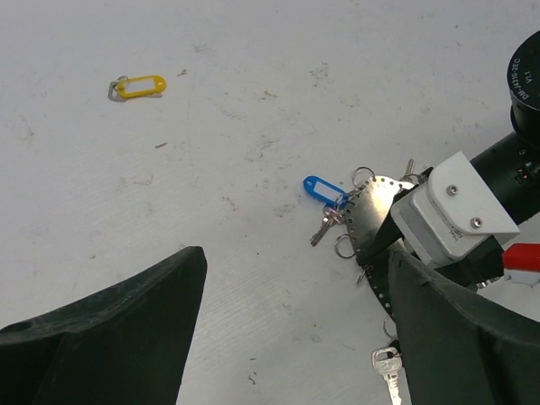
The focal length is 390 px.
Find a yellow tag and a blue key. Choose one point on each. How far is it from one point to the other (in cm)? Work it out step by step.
Yellow tag: pixel (136, 87), depth ≈ 40.8 cm
Blue key: pixel (318, 187), depth ≈ 39.0 cm
Offset across the image ≈ 21.7 cm
Depth offset = 40.8 − 39.0 = 1.8 cm
Distance = √(offset across the image² + depth offset²) = √(21.7² + 1.8²) = 21.8 cm
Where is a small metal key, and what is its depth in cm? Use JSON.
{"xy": [387, 360], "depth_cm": 34.1}
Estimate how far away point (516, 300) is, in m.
0.377
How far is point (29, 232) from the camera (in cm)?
34.5
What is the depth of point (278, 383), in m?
0.325
